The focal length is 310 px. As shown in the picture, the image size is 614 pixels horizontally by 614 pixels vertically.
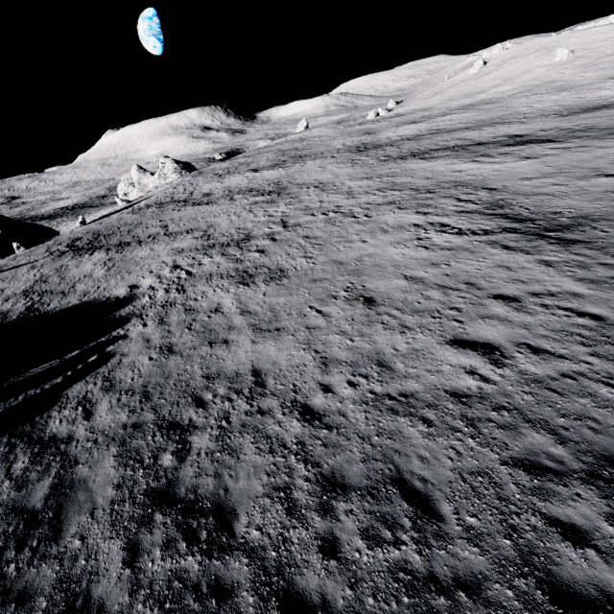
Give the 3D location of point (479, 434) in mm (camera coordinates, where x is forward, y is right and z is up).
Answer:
(6996, 3924, -2897)

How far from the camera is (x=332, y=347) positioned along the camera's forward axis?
35.7ft

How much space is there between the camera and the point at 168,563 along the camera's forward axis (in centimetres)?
606

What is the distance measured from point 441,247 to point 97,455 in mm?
16419

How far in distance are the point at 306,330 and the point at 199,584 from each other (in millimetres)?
7933

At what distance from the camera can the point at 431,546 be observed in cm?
537

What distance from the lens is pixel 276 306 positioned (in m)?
14.2

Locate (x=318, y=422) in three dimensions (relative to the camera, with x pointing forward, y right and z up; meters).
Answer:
(8.27, 0.32, -3.12)

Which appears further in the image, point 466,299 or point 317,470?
point 466,299

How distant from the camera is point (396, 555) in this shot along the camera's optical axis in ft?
17.6

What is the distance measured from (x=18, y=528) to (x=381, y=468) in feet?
28.7

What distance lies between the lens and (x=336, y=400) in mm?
8844

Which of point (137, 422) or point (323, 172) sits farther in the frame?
point (323, 172)

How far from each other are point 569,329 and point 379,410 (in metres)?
6.39

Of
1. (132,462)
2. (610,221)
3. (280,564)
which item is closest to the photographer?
(280,564)

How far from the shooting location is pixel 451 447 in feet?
22.5

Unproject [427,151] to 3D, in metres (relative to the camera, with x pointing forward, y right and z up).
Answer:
(37.94, 14.88, 19.27)

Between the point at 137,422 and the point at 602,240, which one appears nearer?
the point at 137,422

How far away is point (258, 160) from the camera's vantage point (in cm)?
6950

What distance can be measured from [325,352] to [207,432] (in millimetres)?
4466

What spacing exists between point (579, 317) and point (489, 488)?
6926 millimetres

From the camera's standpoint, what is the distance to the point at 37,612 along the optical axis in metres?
5.73

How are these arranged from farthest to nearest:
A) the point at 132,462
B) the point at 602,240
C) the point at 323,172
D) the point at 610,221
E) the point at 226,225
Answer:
the point at 323,172, the point at 226,225, the point at 610,221, the point at 602,240, the point at 132,462
